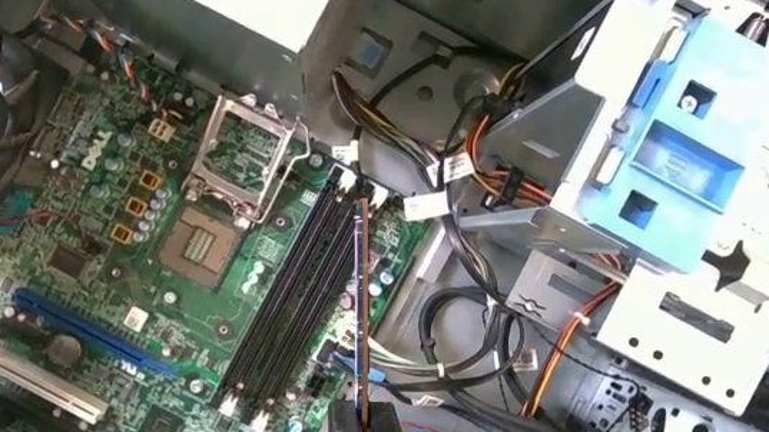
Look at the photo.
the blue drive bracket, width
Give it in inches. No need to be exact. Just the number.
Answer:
2
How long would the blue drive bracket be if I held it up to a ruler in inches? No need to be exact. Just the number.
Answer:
3
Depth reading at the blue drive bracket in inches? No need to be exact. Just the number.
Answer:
8
